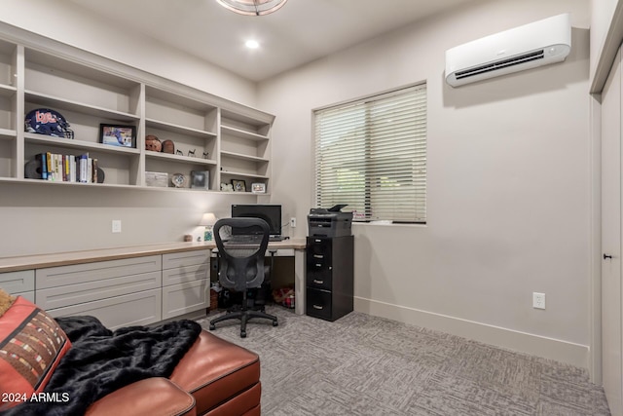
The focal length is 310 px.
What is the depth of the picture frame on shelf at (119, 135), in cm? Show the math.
Opposite edges: (99, 134), (136, 136)
True size ≈ 35.4 cm
Size in pixels = √((136 − 99)² + (136 − 134)²) = 37 px
Distance from the camera = focal length × true size / size in pixels = 310 × 35.4 / 37 = 296.6 cm
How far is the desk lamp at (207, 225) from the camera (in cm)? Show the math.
Opposite edges: (210, 212), (205, 241)
True size ≈ 35.6 cm
Size in pixels = √((210 − 205)² + (241 − 212)²) = 29 px
Distance from the camera = focal length × true size / size in pixels = 310 × 35.6 / 29 = 380.6 cm
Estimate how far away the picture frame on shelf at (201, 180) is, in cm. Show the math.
Opposite edges: (200, 170), (200, 189)
True size ≈ 22.4 cm
Size in pixels = 189 − 170 = 19 px
Distance from the camera = focal length × true size / size in pixels = 310 × 22.4 / 19 = 365.5 cm
